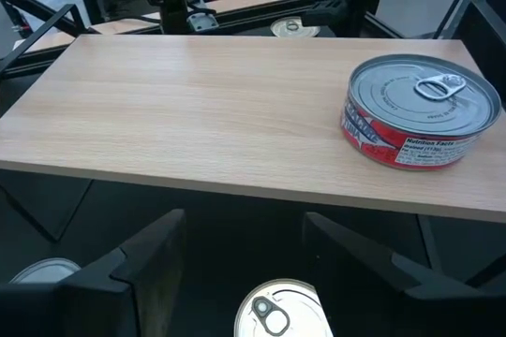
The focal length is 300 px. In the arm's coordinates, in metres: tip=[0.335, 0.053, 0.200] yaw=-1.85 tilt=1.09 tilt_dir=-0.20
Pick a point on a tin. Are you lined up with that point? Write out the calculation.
Tin: pixel (284, 312)
Where the gripper would land if it went straight down: (255, 284)
Gap right in the image ≈ 0.018 m
Gap up in the image ≈ 0.017 m, ignoring height (the point only appears below the landing spot because of the viewpoint)
Image right, in the arm's axes = (cos(yaw), sin(yaw)) = (cos(-1.85), sin(-1.85)) = (-0.276, -0.961)
Image up, in the arm's axes = (-sin(yaw), cos(yaw)) = (0.961, -0.276)
Move = gap right × image right + gap up × image up = 0.018 × (-0.276, -0.961) + 0.017 × (0.961, -0.276) = (0.011, -0.022) m
Target = tip + move = (0.335, 0.053) + (0.011, -0.022) = (0.346, 0.031) m
Length of the move = √(0.011² + (-0.022)²) = 0.025 m
Lined up (within 0.02 m)? 0.025 ≥ 0.02, so no
